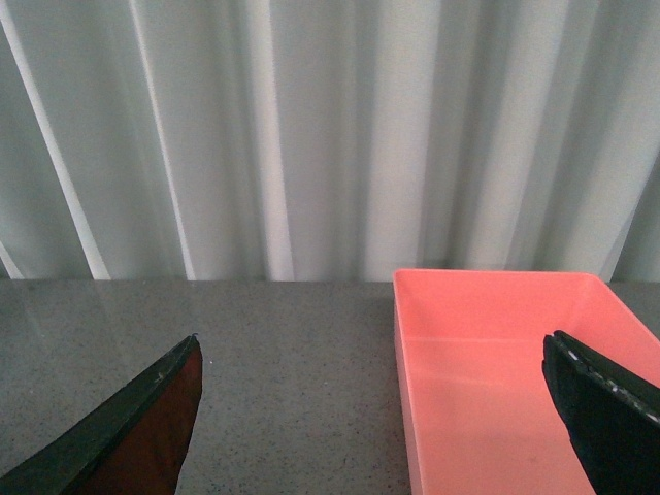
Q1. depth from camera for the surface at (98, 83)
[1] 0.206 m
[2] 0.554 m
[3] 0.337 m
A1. [2] 0.554 m

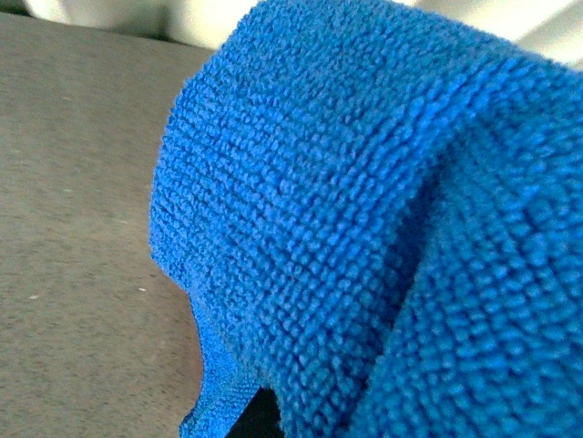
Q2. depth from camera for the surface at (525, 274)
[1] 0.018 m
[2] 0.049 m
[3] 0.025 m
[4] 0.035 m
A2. [2] 0.049 m

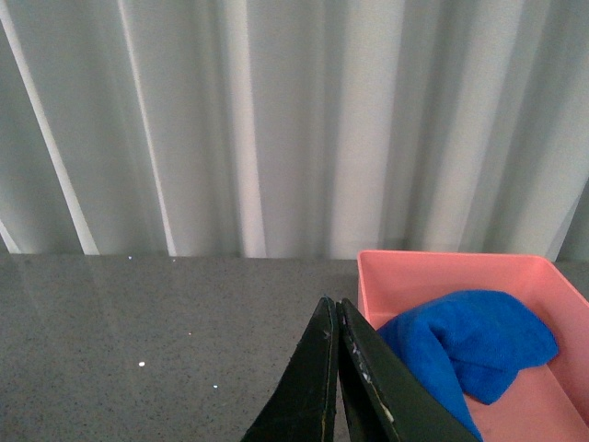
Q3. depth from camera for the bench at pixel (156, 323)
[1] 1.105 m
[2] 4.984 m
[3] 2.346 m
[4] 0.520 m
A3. [4] 0.520 m

